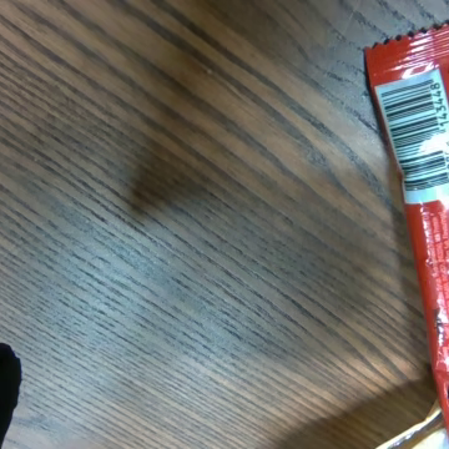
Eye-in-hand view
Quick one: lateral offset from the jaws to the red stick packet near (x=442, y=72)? 0.054 meters to the right
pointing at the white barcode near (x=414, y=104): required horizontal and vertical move 0.049 meters to the right; 0.055 meters up
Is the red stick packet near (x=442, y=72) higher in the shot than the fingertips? yes
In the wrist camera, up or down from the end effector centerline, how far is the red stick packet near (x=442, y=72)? 0.062 meters up
